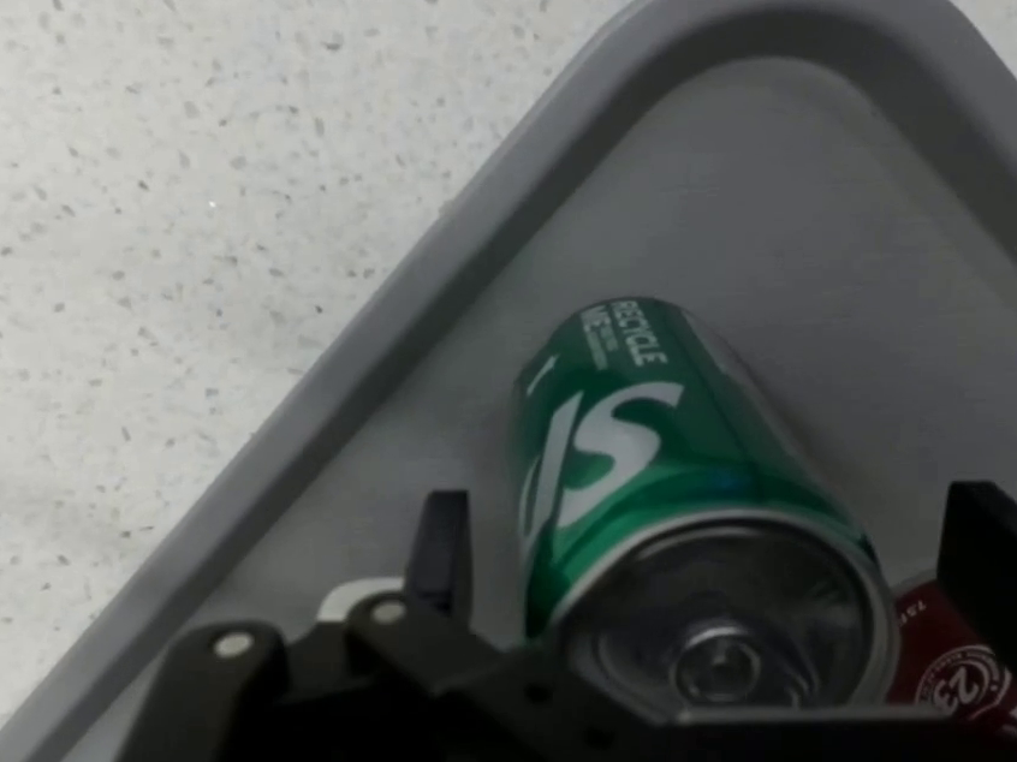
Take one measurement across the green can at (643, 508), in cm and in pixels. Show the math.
Real size ≈ 5.1 cm
Edge pixels: (518, 519), (828, 494)
Apparent size = √((828 - 518)² + (519 - 494)²) = 311 px
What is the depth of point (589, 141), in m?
0.191
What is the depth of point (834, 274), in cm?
21.5
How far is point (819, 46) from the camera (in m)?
0.190
